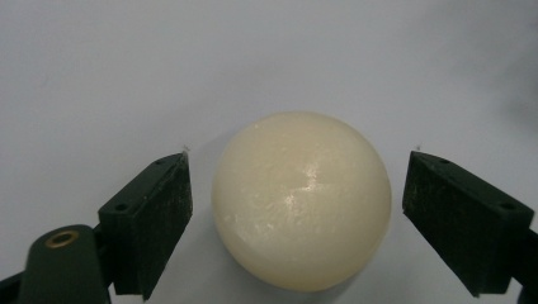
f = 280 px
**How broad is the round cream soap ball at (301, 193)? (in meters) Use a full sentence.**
In reality, the round cream soap ball at (301, 193) is 0.063m wide.

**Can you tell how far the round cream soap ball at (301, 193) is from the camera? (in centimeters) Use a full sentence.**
Relative to the camera, the round cream soap ball at (301, 193) sits at a depth of 9.3cm.

